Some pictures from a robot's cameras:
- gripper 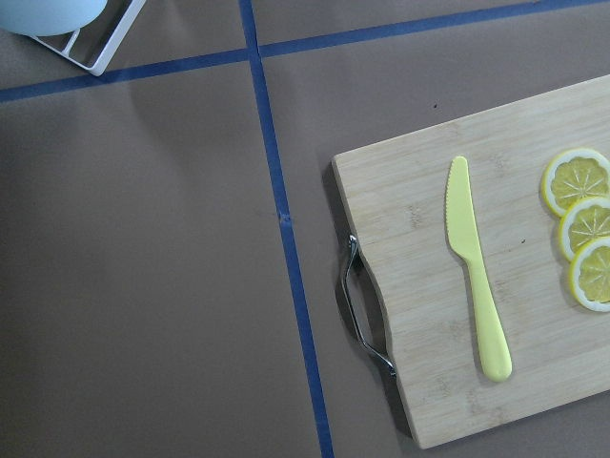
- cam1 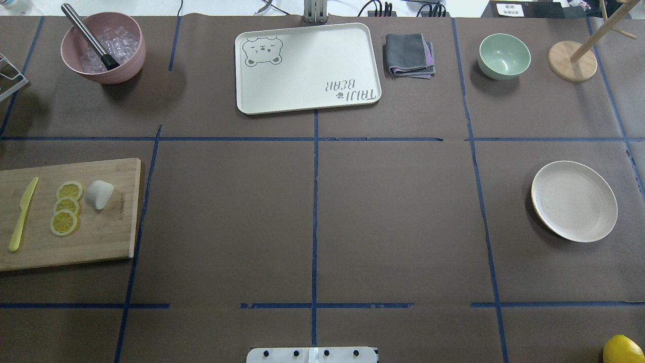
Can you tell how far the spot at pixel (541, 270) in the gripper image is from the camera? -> about 13.7 inches
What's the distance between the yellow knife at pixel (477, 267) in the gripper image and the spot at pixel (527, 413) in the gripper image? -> about 4.8 inches
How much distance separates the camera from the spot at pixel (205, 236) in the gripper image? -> about 13.8 inches
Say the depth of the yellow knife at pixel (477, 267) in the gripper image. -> about 13.5 inches
